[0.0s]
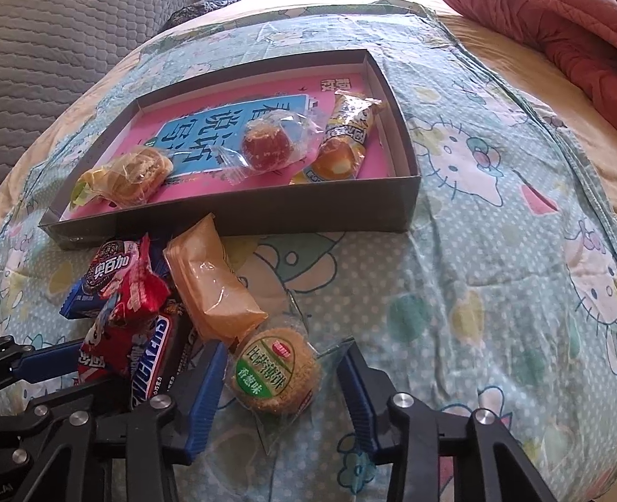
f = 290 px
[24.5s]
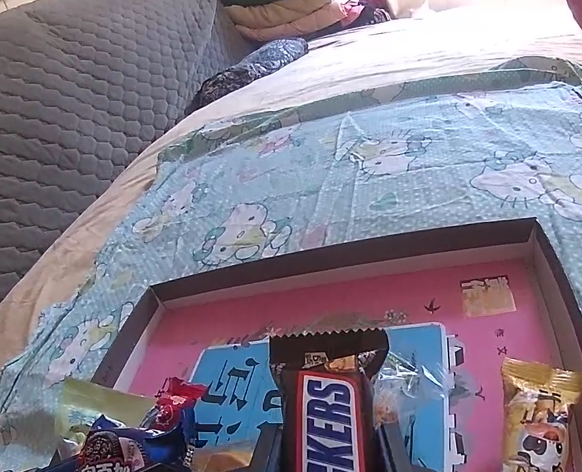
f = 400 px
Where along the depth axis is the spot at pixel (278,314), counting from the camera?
274 millimeters or so.
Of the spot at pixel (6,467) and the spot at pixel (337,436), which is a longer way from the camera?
The spot at pixel (6,467).
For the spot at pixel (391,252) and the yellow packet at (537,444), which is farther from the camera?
The spot at pixel (391,252), by depth.
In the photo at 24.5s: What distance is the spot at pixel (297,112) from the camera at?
Roughly 621 millimeters.
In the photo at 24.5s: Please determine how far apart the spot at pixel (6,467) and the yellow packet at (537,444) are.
Around 395 millimeters.
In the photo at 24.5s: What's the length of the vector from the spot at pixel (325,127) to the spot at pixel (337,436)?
Around 504 millimeters, point to point.
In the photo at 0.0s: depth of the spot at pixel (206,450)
Maybe 100 millimeters.
